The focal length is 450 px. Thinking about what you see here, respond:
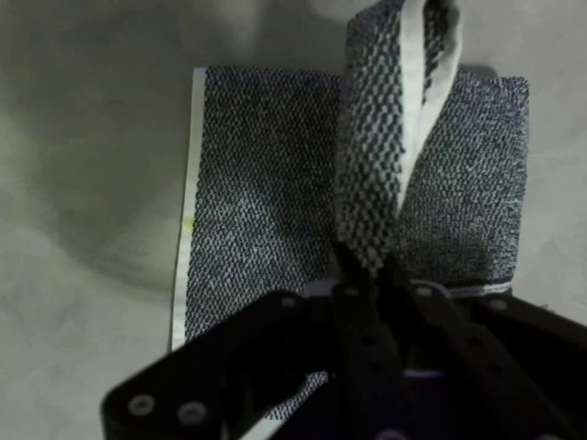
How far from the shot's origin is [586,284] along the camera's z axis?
33.2 cm

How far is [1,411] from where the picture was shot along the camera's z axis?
1.025 ft

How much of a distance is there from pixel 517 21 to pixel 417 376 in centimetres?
29.8

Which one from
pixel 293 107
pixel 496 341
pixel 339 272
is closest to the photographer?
pixel 496 341

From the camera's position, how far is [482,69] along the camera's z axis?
31.0 centimetres

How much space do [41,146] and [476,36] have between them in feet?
0.990

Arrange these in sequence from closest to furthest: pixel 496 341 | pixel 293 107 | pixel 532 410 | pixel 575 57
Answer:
pixel 532 410, pixel 496 341, pixel 293 107, pixel 575 57

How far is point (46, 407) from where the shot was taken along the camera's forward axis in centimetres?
31.4

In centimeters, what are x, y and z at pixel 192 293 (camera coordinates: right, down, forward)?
(-6.8, 4.9, 29.9)

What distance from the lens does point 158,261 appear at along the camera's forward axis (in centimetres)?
30.9

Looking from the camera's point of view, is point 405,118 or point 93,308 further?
point 93,308

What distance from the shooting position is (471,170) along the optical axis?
0.299 meters

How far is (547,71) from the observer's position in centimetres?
31.3

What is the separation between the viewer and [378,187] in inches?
6.22

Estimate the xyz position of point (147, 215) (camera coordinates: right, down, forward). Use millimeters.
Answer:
(-100, -3, 305)

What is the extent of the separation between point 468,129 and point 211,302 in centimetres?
20.4

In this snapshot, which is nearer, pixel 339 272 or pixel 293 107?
pixel 339 272

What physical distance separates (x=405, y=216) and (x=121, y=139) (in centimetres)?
19.6

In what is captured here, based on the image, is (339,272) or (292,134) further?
(292,134)

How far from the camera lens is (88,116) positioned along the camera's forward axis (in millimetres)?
295

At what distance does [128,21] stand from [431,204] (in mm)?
232

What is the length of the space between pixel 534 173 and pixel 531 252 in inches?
2.23

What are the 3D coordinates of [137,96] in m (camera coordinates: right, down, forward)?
(-0.103, -0.082, 0.295)
